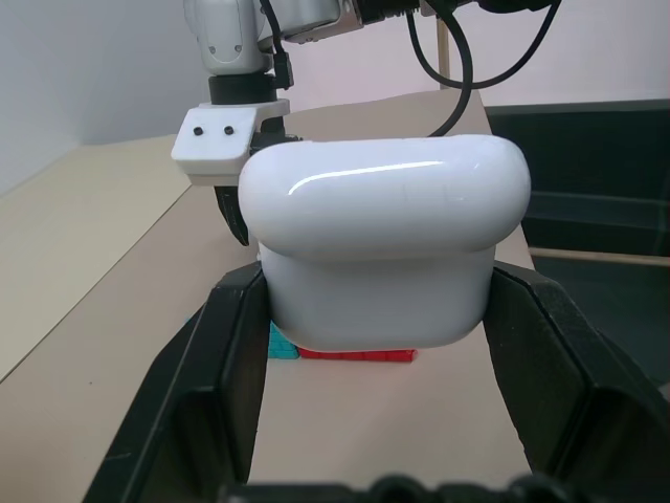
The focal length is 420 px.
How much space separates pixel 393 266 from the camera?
8.2 centimetres

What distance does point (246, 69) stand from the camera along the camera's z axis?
26.8cm

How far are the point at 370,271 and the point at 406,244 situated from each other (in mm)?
12

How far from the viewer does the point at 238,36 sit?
0.26 metres

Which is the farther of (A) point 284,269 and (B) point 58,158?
(B) point 58,158

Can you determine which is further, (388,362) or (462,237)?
(388,362)

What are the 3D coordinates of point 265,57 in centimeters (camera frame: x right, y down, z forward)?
(-4.8, -13.2, 27.7)

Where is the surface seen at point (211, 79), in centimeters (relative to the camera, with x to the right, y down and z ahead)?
(-8.4, -11.8, 27.7)

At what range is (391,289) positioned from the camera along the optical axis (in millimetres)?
85

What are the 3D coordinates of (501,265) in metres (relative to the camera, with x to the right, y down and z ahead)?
(0.037, 0.003, 0.091)

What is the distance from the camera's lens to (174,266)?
0.36m

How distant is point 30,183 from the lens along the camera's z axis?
2.161 feet

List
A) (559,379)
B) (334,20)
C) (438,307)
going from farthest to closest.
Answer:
(334,20)
(438,307)
(559,379)

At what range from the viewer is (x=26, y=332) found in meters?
0.32

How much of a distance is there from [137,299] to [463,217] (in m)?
0.32

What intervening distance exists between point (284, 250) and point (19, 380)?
0.30 metres

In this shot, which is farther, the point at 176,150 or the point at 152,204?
the point at 152,204

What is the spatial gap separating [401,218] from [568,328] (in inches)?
1.27

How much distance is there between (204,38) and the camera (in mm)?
262

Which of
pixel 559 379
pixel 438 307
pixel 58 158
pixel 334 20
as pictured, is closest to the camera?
pixel 559 379

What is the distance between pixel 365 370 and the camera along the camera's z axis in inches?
9.08

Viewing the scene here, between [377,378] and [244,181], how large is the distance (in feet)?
0.57

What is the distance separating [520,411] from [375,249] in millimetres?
40
